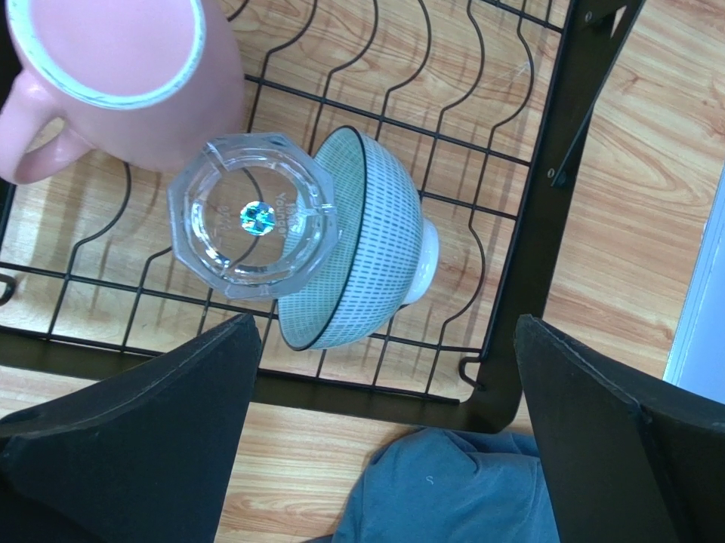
1. If this photo were flipped vertically, which side would the pink mug be on, left or right?
left
2. With the gripper at the image centre, which of its sides is more likely to bump the pink mug, left or right?
left
